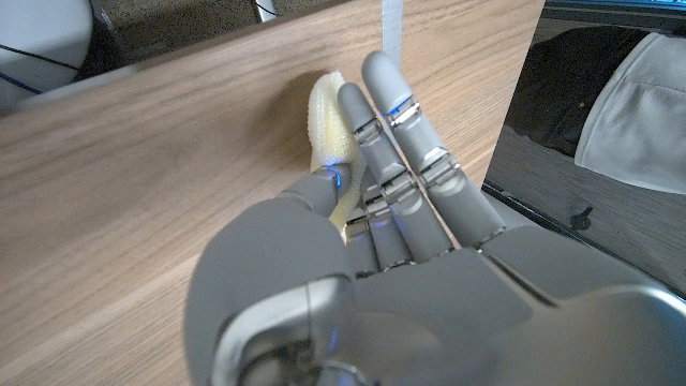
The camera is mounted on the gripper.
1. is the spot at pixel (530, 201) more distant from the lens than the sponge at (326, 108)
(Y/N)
Y
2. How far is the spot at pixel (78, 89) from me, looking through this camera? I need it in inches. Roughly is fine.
4 inches
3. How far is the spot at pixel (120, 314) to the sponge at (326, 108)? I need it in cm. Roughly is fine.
20 centimeters
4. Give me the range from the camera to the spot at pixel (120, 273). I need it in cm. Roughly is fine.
15 centimeters
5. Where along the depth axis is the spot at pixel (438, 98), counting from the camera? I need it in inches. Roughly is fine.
10 inches
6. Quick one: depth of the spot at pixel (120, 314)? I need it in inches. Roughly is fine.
7 inches
